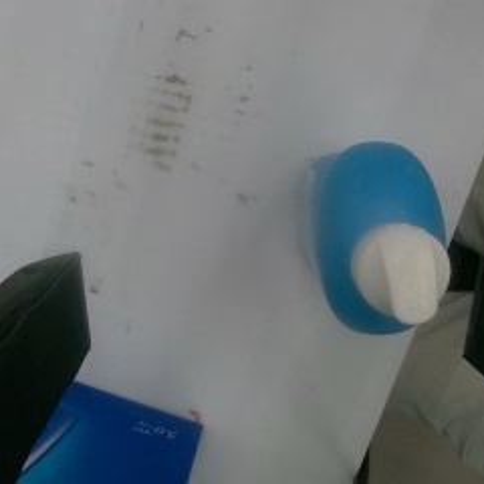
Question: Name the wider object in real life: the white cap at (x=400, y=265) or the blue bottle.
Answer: The blue bottle

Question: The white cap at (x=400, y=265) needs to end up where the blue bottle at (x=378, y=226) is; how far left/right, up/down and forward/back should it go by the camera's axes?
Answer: Left: 0.2 cm, up: 1.4 cm, forward: 1.8 cm

